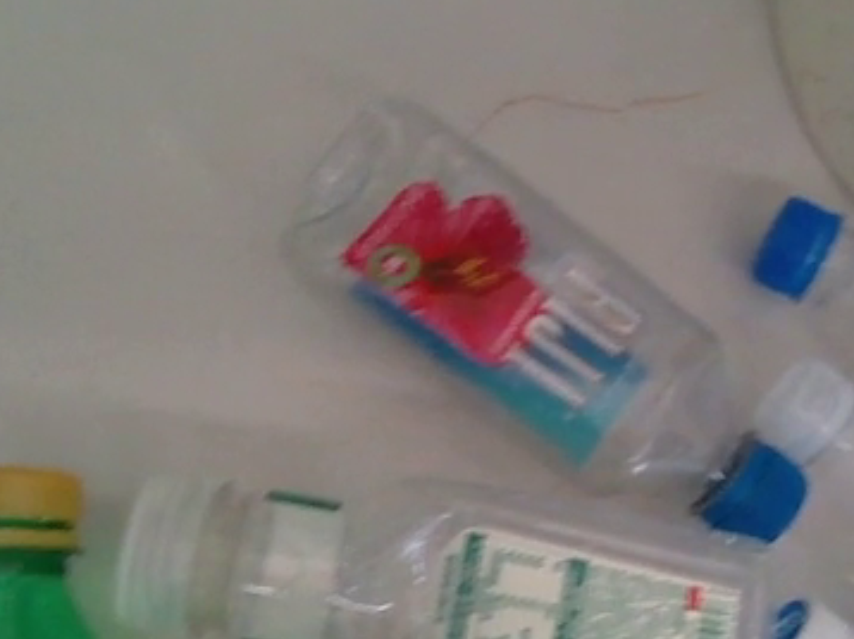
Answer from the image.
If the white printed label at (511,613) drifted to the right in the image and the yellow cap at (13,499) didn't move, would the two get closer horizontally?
no

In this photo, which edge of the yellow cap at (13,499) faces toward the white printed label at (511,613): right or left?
right

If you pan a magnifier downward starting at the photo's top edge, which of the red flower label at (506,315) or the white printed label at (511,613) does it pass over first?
the red flower label

